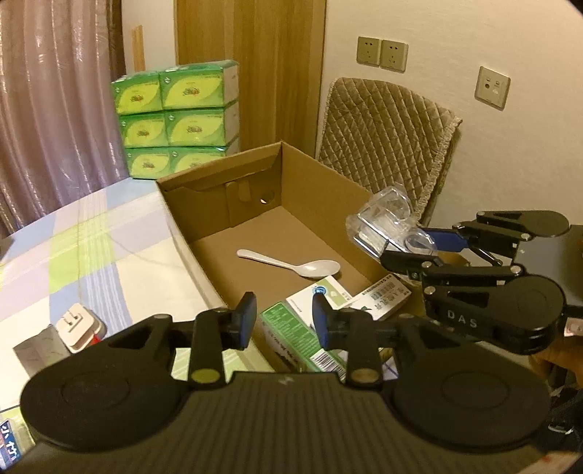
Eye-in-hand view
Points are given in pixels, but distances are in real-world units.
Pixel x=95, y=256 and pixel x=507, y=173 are 91.5 cm apart.
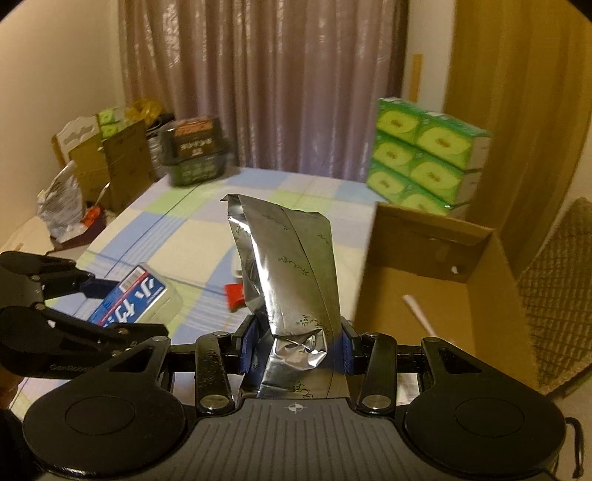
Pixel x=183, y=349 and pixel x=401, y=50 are 152.8 cm apart.
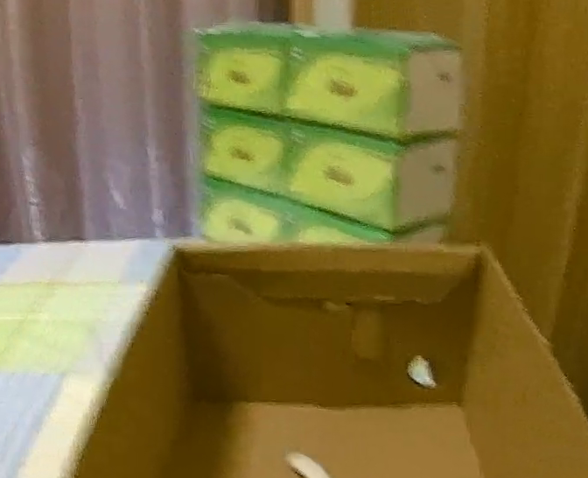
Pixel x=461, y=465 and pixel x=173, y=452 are 19.4 cm apart.
